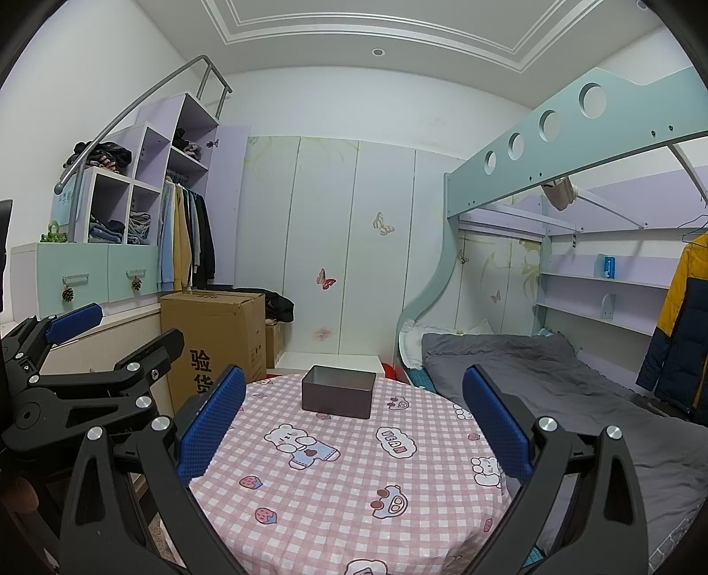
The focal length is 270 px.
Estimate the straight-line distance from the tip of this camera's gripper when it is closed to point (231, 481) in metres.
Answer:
0.328

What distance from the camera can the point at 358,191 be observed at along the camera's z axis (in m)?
1.709

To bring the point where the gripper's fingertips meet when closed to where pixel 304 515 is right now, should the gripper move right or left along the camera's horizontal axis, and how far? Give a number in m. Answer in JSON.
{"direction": "left", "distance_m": 0.061}

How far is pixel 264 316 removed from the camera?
4.756 feet

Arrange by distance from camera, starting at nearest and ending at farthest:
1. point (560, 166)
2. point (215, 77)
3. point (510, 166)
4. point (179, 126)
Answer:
point (560, 166), point (510, 166), point (179, 126), point (215, 77)

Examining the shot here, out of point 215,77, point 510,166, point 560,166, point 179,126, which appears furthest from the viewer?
point 215,77

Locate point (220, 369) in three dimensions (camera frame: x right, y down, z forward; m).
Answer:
(-0.573, 0.350, 1.048)

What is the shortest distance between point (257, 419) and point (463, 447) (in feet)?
1.266

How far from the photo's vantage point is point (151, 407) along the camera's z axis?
0.075 m

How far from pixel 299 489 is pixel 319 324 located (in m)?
1.490

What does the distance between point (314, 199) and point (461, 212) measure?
0.924 metres

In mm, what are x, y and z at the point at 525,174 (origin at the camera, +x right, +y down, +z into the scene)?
(656, -439, 830)

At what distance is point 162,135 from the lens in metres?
0.965

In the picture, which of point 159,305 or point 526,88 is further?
point 526,88

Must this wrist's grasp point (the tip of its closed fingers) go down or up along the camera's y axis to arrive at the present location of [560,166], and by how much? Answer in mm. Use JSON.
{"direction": "up", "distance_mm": 428}

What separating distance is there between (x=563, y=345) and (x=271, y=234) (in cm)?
208.6

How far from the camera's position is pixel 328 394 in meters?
0.509

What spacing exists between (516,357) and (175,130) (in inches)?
90.37

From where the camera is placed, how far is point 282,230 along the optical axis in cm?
170.8

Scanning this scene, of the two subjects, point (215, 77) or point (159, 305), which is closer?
point (159, 305)

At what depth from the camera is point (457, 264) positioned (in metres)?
1.772

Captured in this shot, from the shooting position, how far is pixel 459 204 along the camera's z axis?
1.496 m

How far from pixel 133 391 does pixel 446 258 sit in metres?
1.828

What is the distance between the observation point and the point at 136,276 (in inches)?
37.13

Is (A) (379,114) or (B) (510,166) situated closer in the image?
(B) (510,166)

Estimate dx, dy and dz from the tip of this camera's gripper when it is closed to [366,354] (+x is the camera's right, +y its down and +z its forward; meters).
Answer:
(0.088, 0.409, 1.683)

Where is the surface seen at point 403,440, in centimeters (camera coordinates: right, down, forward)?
(9.0, 27.1, 43.0)
